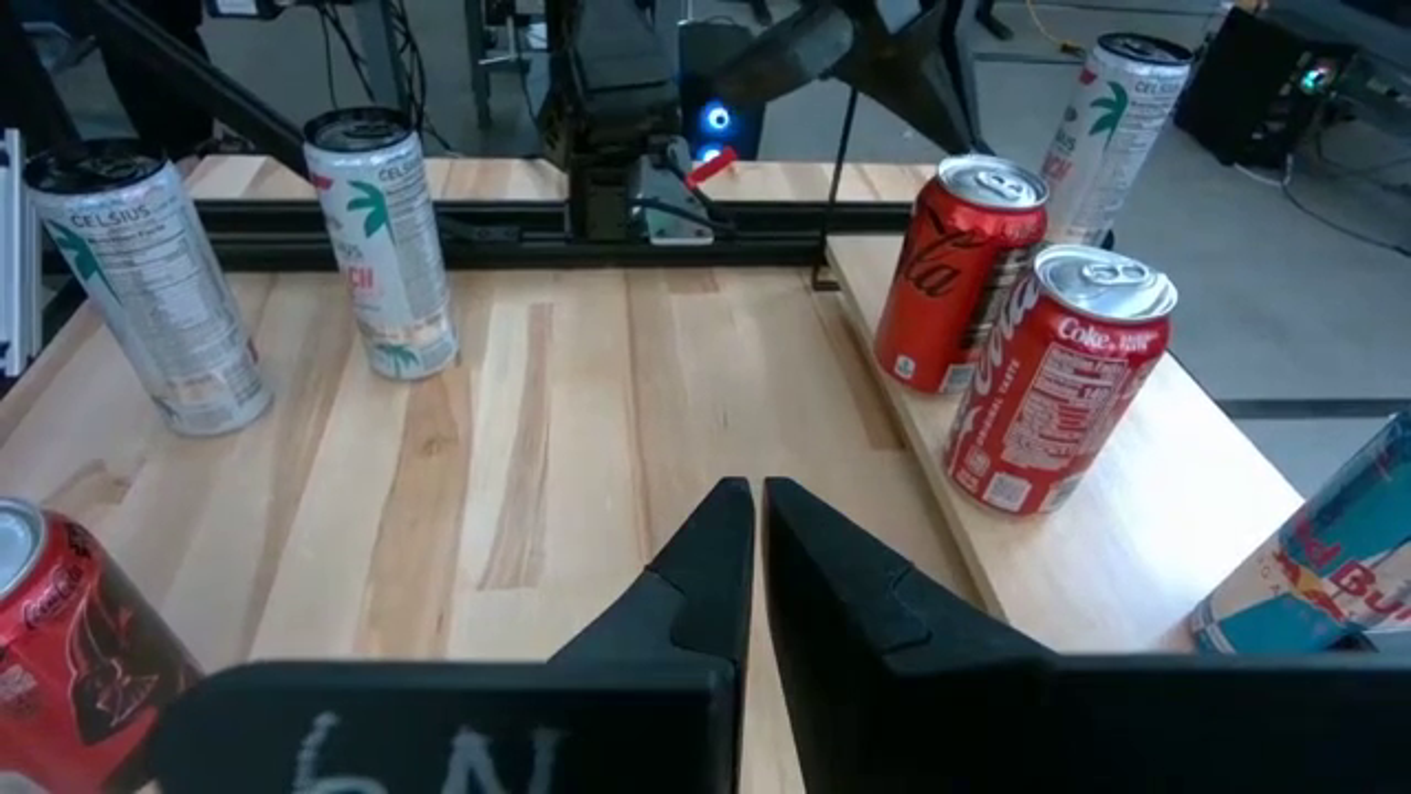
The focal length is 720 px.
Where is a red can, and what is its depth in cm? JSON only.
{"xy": [1074, 345], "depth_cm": 28.2}
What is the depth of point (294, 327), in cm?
48.7
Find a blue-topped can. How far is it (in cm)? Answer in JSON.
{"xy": [1319, 587], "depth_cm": 25.3}
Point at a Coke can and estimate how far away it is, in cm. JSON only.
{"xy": [977, 210], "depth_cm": 34.2}
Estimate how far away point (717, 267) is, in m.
0.58
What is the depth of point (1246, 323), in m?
2.10
